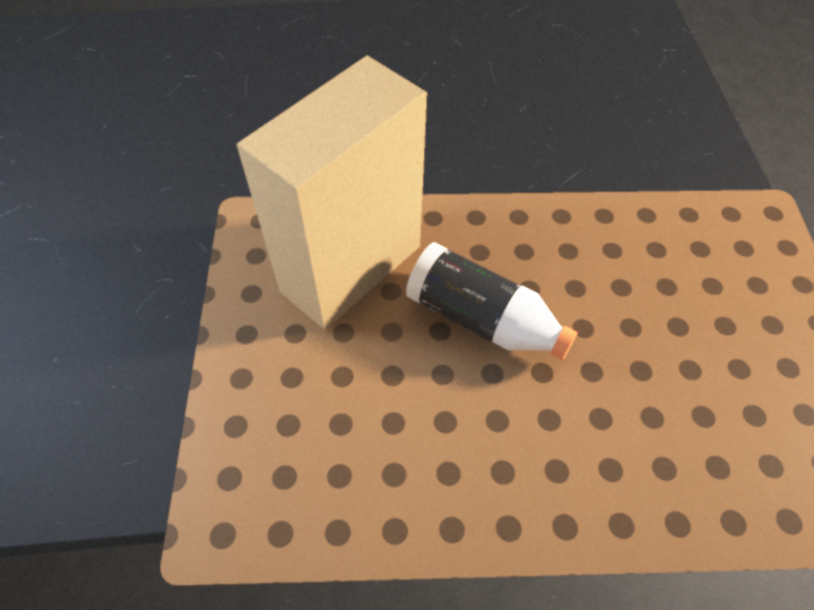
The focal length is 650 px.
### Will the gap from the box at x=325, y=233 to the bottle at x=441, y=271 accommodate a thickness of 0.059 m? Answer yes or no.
No

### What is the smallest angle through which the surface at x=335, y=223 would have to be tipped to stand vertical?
0°

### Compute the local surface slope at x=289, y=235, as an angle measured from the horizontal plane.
90°

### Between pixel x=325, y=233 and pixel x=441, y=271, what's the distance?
0.132 m

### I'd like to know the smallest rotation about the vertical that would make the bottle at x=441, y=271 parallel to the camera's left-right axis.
32°

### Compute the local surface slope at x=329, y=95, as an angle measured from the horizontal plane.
0°

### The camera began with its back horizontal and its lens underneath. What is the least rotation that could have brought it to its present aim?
32°

